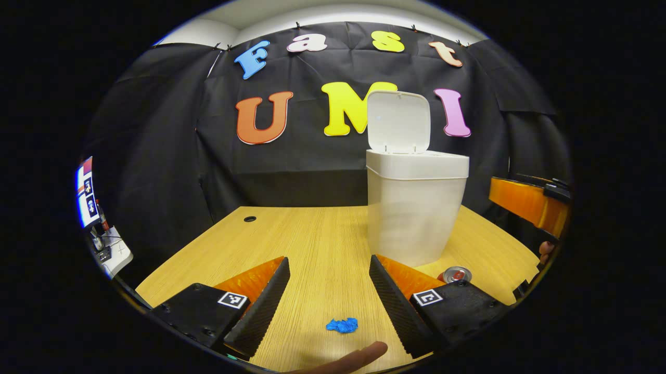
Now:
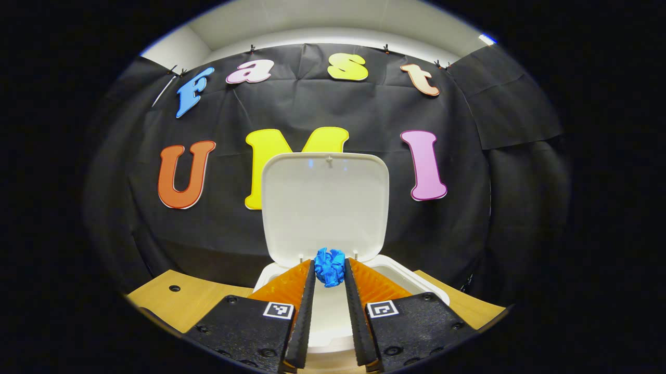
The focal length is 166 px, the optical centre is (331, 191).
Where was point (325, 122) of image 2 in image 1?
[379, 79]
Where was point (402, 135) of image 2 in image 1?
[435, 91]
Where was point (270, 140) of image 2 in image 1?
[341, 89]
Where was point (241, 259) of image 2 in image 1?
[322, 177]
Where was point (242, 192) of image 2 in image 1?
[321, 124]
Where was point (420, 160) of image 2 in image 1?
[449, 109]
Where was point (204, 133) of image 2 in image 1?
[279, 87]
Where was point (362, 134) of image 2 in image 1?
[407, 89]
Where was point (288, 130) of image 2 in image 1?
[353, 83]
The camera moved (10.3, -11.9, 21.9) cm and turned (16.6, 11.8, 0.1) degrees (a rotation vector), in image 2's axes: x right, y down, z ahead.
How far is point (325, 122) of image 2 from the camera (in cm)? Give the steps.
Same point in image 1: (379, 79)
Lens distortion: too large to triangulate
Estimated depth: about 54.1 cm
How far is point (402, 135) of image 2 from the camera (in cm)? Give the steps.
Same point in image 1: (435, 91)
Lens distortion: too large to triangulate
Estimated depth: about 56.6 cm
